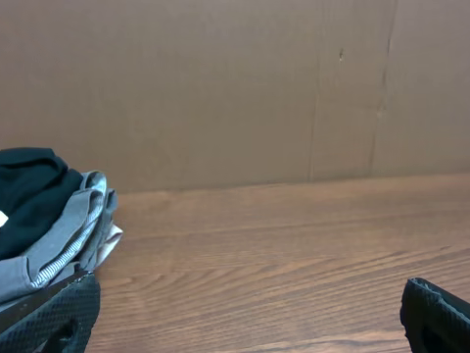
[INFO] the cloth at <20, 181> lateral side vs the fingertips: Left
[INFO] the cloth at <20, 181> depth along approach from the gripper tips: 25.4 cm
